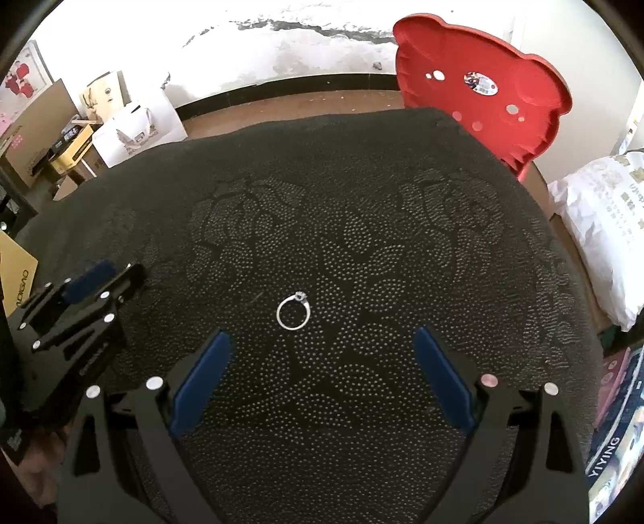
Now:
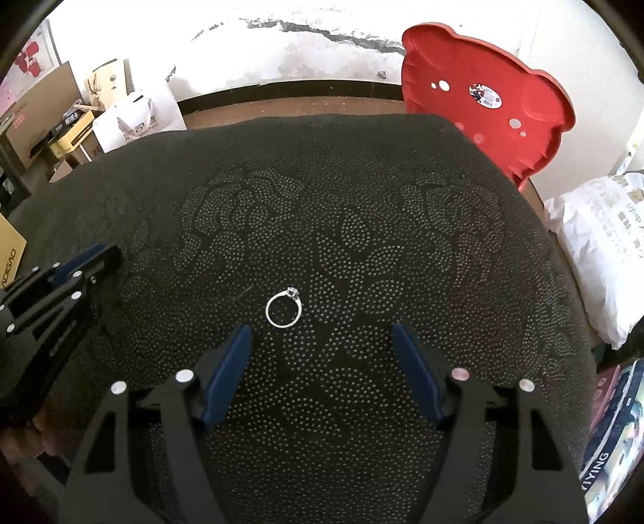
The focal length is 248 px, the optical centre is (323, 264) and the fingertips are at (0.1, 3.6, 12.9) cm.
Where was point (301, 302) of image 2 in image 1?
[309, 305]
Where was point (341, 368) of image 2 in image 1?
[349, 364]
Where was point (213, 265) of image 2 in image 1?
[224, 274]
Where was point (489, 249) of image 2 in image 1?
[488, 241]
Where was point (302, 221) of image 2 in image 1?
[306, 227]
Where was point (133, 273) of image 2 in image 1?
[148, 287]
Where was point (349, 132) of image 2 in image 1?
[345, 133]
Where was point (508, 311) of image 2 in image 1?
[509, 302]
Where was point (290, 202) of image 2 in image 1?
[293, 209]
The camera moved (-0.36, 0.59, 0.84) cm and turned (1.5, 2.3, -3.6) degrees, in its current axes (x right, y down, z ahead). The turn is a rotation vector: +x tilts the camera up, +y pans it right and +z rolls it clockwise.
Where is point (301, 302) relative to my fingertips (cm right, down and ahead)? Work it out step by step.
In image 1: (309, 305)
Lens distortion: small
With the camera's turn undone = (309, 305) rotated by (-1.5, -2.3, 3.6) degrees = (296, 311)
Shift in y = 311 − 302 = 9 px, too small to triangulate
Estimated depth ≈ 13.0 cm
Right of the camera = (x − centre x) × depth ÷ focal length = (301 − 323) × 13.0 ÷ 248 = -1.2 cm
Down from the camera = (y − centre y) × depth ÷ focal length = (302 − 264) × 13.0 ÷ 248 = 2.0 cm
Offset = (right, down, depth) − fingertips = (-1.2, 2.0, 13.0) − (0.1, 3.6, 12.9) = (-1.3, -1.6, 0.1) cm
Between the fingers? maybe
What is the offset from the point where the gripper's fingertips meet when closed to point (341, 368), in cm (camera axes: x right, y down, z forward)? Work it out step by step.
In image 1: (349, 364)
Lens distortion: small
With the camera's turn undone = (349, 364) rotated by (-1.5, -2.3, 3.6) degrees = (333, 372)
Shift in x = 333 − 341 = -8 px, too small to triangulate
Estimated depth ≈ 11.4 cm
Right of the camera ≈ 0.9 cm
Down from the camera ≈ 5.1 cm
Offset = (right, down, depth) − fingertips = (0.9, 5.1, 11.4) − (0.1, 3.6, 12.9) = (0.8, 1.5, -1.5) cm
Between the fingers? maybe
